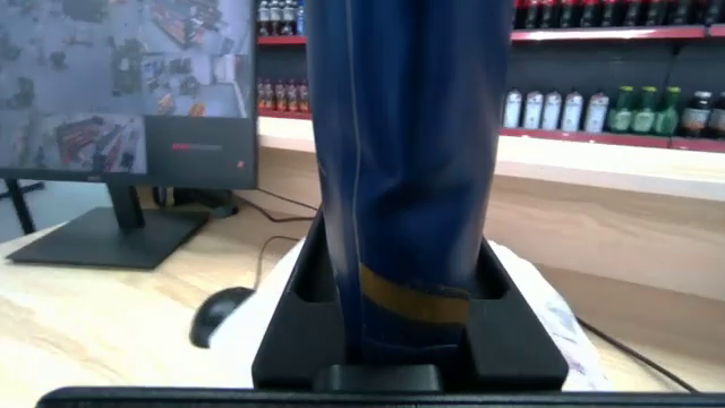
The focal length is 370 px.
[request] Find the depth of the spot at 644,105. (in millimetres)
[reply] Somewhere near 1528 millimetres.
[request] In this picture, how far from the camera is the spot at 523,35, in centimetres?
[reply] Roughly 157.5 centimetres from the viewpoint.
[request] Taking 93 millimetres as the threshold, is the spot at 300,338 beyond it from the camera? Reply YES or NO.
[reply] NO
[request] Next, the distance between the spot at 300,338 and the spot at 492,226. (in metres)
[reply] Roughly 0.533 metres.
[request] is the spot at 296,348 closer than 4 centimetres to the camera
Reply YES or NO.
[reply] NO
